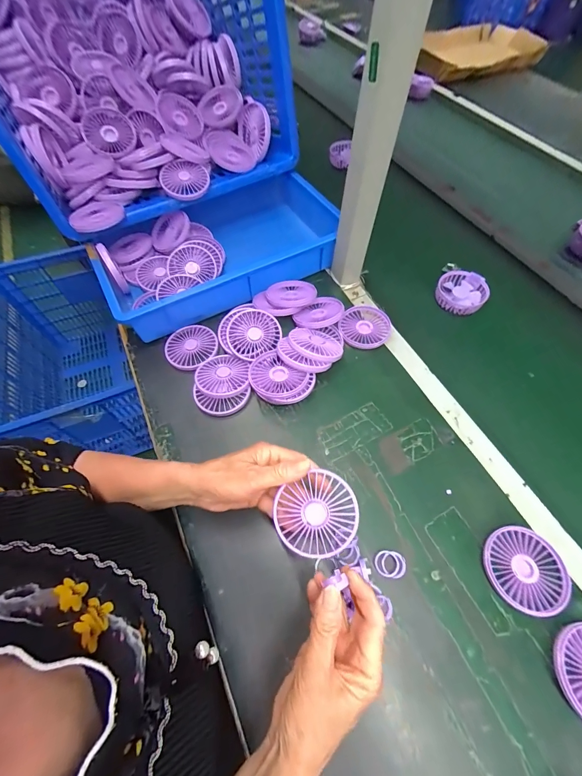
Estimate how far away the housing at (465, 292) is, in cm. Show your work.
Edges: (434, 292), (490, 292)
Actual span ≈ 10.6 cm
Span in the image = 490 − 434 = 56 px
Focal length ≈ 320 px
Distance from the camera = focal length × actual span / span in the image = 320 × 10.6 / 56 = 60.6 cm
